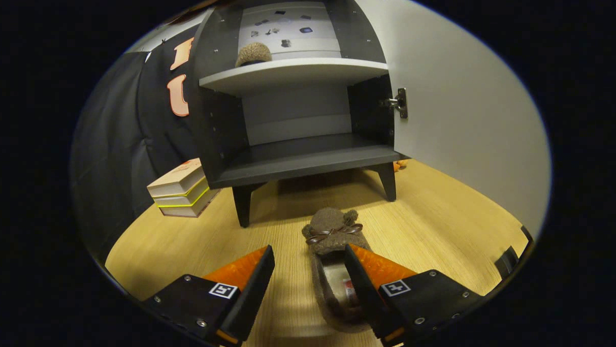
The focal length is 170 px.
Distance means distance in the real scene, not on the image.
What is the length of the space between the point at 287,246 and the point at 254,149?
0.31m

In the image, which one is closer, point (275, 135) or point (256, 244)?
point (256, 244)

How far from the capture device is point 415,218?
0.27 m

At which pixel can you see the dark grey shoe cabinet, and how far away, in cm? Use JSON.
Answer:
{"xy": [302, 160], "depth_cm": 29.5}

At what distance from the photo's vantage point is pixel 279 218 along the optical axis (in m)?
0.32

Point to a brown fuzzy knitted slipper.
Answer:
[336, 254]

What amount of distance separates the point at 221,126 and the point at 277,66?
173mm

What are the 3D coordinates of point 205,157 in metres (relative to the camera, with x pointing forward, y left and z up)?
(0.226, 0.160, 0.030)

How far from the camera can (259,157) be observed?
34.8 centimetres

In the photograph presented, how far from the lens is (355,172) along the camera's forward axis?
497mm

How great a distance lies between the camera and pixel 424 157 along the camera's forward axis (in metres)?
0.21

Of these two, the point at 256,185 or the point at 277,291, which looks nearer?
the point at 277,291

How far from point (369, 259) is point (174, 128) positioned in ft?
2.93

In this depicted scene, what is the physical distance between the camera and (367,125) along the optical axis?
1.338 feet

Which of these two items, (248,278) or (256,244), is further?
(256,244)

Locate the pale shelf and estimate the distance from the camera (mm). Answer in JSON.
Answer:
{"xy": [292, 71], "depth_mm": 234}

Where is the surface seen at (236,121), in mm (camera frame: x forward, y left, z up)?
(382, 183, 154)

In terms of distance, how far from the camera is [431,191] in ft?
1.13

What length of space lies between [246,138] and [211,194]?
21.6 cm

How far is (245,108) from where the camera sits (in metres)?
0.45

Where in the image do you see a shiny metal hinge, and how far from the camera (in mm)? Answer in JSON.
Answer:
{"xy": [400, 102], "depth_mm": 225}
